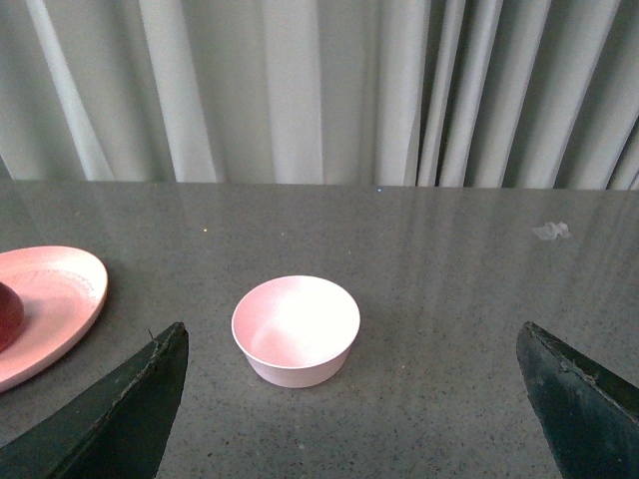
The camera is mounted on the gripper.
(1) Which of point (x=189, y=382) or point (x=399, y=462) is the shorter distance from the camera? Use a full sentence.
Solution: Of point (x=189, y=382) and point (x=399, y=462), the camera is closer to point (x=399, y=462).
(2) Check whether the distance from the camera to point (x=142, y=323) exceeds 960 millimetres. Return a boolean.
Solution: false
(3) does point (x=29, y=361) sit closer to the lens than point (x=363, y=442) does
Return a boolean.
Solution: false
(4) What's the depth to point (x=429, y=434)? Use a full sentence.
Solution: In camera coordinates, point (x=429, y=434) has a depth of 324 millimetres.
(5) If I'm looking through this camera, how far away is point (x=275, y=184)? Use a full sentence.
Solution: The estimated depth of point (x=275, y=184) from the camera is 741 millimetres.
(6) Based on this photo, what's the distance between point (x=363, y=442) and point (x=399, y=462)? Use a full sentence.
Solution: The actual distance between point (x=363, y=442) and point (x=399, y=462) is close to 31 millimetres.
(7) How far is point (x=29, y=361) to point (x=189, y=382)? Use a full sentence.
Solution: Measured point to point, point (x=29, y=361) and point (x=189, y=382) are 161 millimetres apart.
